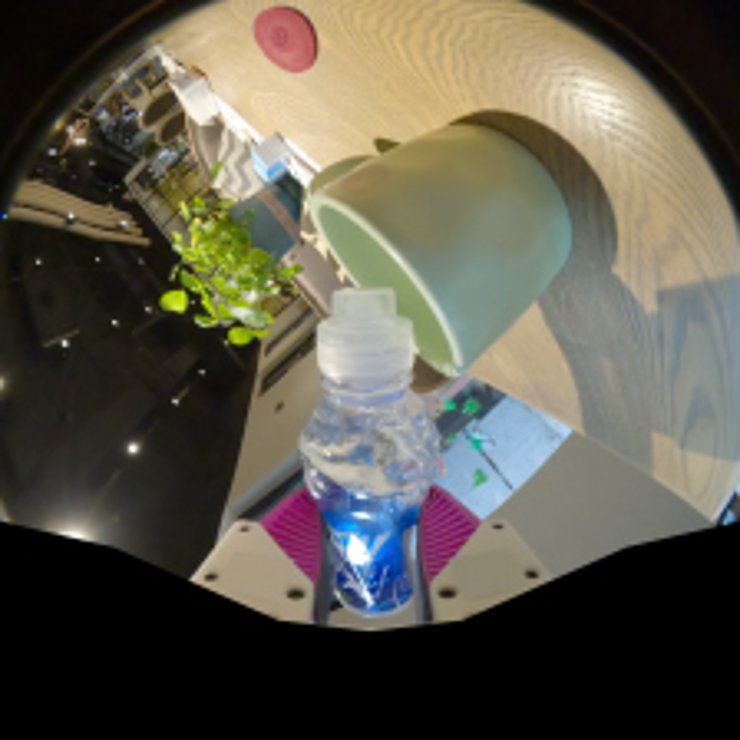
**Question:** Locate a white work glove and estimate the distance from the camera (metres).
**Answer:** Not in view.

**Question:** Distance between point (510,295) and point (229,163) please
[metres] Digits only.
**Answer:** 1.459

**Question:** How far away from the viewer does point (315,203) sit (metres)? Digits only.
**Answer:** 0.100

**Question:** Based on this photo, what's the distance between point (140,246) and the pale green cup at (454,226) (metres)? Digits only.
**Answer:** 6.982

